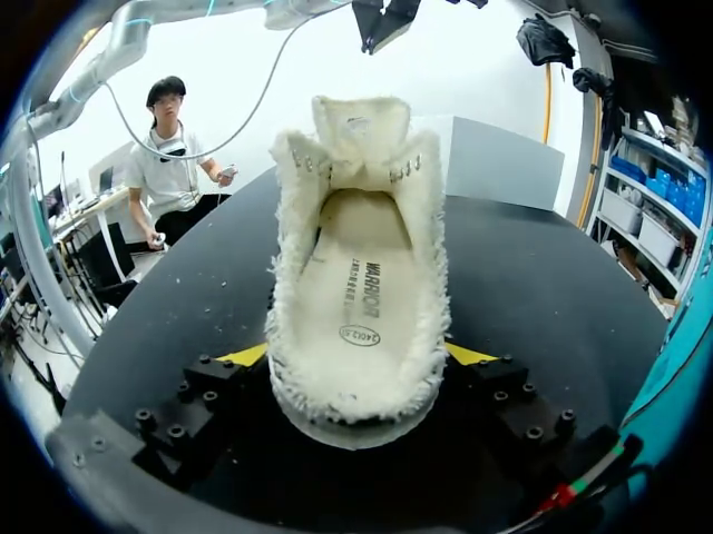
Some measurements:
[INFO] camera range to pixel [174, 322] (meters): 0.123
[INFO] the cream insole at pixel [361, 295]/pixel [352, 215] closer to camera: cream insole at pixel [361, 295]
[INFO] pixel [338, 145] z distance from camera (meters): 0.154
[INFO] further back: pixel [477, 96] or pixel [484, 350]: pixel [477, 96]
[INFO] pixel [169, 283] rearward offset from pixel [176, 353] (meters): 0.055
